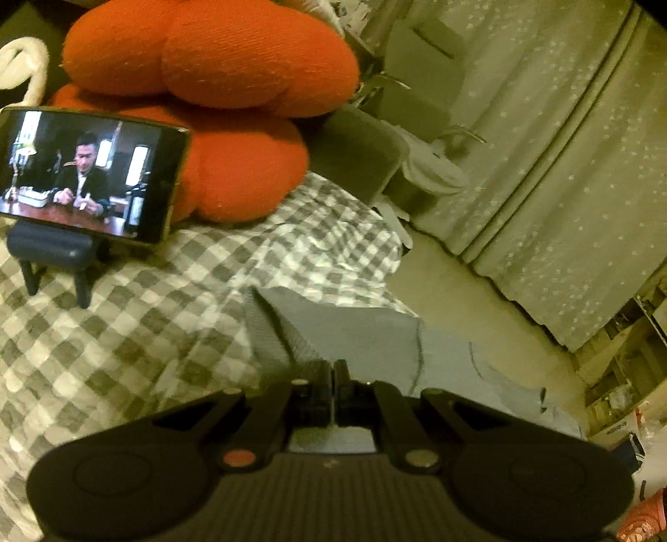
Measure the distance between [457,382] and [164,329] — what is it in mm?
279

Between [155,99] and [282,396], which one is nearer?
[282,396]

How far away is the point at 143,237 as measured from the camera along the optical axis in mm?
172

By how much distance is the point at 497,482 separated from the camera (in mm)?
52

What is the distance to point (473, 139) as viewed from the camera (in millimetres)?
1420

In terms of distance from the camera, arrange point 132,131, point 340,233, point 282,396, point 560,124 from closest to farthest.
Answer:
1. point 282,396
2. point 132,131
3. point 340,233
4. point 560,124

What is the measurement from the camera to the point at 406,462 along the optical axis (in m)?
0.064

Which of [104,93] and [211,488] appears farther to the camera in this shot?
[104,93]

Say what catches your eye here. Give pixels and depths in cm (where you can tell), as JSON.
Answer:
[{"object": "small dark stand", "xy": [51, 249]}, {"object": "phone", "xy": [87, 174], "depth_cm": 14.2}, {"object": "checked bedspread", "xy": [124, 324], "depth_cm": 18.8}]

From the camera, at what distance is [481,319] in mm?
1450

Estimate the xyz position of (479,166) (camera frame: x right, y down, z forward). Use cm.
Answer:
(82.9, -71.1, 148.5)

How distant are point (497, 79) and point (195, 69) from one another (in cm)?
174.2

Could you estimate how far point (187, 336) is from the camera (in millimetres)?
202

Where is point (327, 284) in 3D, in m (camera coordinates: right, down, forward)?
(-0.002, -0.011, 0.336)

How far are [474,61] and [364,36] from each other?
0.616 m

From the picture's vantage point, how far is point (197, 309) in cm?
22.1

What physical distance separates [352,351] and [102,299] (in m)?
0.205

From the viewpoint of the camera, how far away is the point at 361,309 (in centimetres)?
29.7
